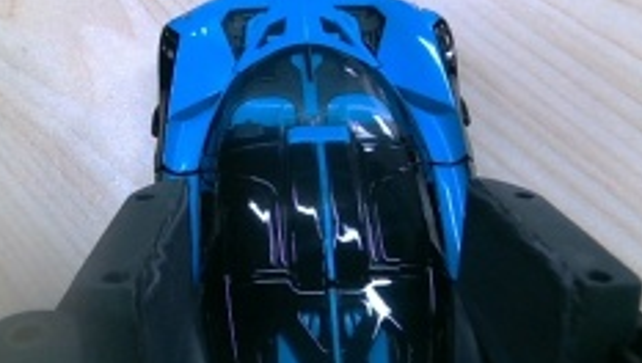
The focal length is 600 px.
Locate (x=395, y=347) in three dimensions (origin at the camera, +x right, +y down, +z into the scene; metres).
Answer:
(0.010, 0.022, 0.080)

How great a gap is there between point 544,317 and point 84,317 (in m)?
0.054

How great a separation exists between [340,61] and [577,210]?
0.069 meters

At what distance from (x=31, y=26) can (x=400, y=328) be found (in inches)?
5.58

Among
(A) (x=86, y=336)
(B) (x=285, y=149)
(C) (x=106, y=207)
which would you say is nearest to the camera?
(A) (x=86, y=336)

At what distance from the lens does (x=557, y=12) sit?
0.173 meters

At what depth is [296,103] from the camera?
4.14 inches

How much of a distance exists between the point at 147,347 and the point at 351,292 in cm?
2.8

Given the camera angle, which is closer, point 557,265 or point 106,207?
point 557,265

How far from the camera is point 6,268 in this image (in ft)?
0.430

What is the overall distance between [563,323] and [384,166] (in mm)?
34

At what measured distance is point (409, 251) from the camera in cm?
8.6

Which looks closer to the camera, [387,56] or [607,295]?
[607,295]

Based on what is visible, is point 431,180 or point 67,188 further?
point 67,188

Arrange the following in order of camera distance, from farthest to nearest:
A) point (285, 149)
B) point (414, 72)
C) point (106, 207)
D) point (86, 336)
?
1. point (106, 207)
2. point (414, 72)
3. point (285, 149)
4. point (86, 336)

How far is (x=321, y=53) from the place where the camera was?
0.384ft

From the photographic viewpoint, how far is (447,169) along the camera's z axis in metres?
0.100

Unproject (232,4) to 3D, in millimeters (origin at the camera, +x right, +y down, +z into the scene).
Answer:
(-20, -41, 136)

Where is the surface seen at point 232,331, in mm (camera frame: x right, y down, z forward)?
(-12, 21, 82)

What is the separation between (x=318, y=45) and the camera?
11.9cm

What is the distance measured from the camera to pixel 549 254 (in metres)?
0.074

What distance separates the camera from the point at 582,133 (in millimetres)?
154
